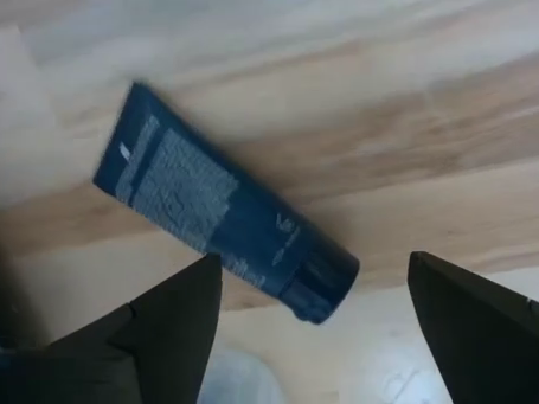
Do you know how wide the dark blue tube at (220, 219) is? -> The width of the dark blue tube at (220, 219) is 0.036m.
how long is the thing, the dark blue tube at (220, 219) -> The actual length of the dark blue tube at (220, 219) is close to 0.106m.
